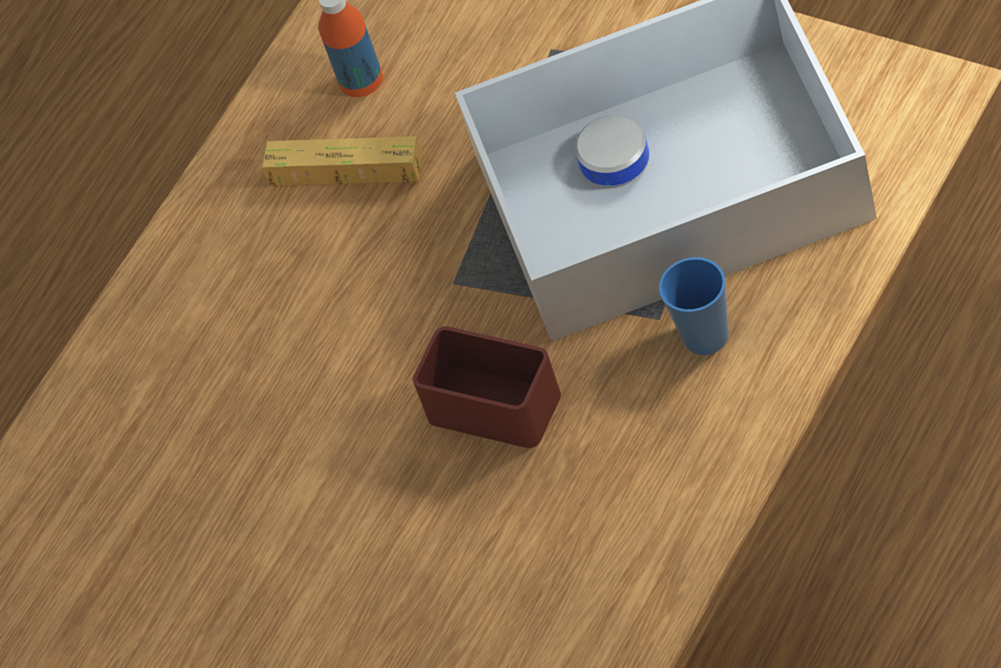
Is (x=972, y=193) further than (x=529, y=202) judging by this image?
Yes

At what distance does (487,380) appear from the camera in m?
4.003

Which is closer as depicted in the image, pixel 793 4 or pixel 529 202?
pixel 529 202

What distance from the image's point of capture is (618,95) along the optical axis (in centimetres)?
418.5

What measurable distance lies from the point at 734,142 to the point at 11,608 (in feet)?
3.282

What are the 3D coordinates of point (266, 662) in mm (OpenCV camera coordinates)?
(-257, 361, 3846)

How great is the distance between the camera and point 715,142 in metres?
4.136

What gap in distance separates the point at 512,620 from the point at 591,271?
1.357 ft

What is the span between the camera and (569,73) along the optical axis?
4.129m

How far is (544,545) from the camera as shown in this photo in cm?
386.2

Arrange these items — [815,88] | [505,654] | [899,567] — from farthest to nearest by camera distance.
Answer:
[899,567]
[815,88]
[505,654]

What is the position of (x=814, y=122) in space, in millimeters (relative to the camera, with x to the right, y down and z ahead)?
(369, -249, 4124)

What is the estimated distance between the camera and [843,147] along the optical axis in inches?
158.57

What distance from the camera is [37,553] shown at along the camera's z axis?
3.992 metres

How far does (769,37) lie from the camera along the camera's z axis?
4.188 meters

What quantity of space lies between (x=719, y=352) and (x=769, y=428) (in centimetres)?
12.2

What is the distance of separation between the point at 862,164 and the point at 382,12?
72.6 cm
